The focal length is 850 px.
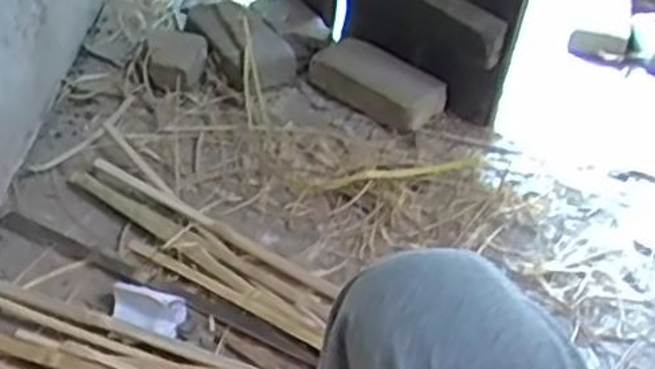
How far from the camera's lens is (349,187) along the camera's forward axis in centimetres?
118.1

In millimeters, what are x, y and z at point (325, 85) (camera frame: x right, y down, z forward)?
(-3, -158, 1352)

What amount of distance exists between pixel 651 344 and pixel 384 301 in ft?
2.311

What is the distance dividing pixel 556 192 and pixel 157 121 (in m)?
0.609

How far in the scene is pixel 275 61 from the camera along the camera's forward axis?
4.525 feet

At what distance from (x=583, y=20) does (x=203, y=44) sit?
75.0 cm

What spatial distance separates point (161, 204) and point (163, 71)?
11.16 inches

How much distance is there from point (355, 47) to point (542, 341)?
0.896m

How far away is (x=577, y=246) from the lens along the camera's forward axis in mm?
1164

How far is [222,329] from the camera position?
999 mm

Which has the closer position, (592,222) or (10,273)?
(10,273)

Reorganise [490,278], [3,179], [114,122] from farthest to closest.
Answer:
1. [114,122]
2. [3,179]
3. [490,278]

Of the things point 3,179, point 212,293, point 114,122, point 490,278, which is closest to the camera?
point 490,278

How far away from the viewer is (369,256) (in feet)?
3.671

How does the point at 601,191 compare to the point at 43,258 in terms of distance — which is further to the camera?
the point at 601,191

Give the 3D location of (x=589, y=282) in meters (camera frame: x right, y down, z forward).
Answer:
(0.341, 0.128, 1.118)

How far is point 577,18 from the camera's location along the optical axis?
1635mm

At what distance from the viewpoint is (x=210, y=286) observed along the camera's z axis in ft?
3.445

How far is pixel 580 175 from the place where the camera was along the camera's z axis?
126.7 cm

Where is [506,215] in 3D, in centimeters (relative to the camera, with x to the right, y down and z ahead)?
(24.7, 4.3, 118.1)

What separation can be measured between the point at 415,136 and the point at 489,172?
128 millimetres

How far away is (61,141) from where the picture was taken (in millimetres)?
1253
